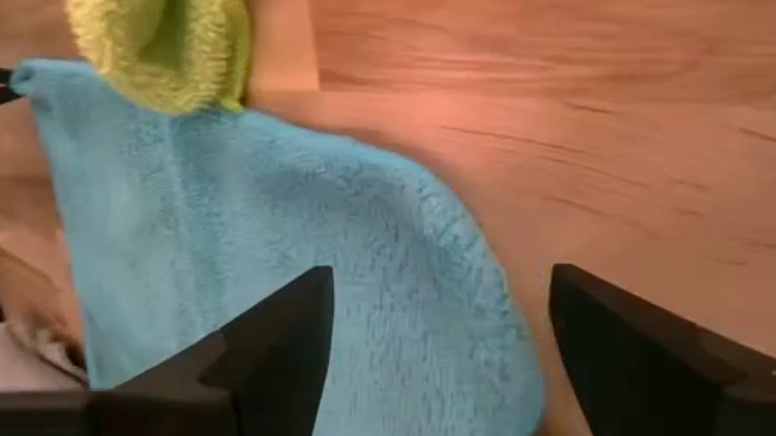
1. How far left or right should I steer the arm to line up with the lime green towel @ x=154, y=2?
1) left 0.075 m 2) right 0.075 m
1)
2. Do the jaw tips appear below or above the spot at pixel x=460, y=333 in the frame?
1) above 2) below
1)
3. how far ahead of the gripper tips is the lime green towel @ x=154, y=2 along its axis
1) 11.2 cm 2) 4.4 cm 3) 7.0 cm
2)
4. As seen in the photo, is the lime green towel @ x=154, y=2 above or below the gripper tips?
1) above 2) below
1)
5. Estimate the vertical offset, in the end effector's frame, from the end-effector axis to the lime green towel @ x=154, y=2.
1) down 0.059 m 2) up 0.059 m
2)
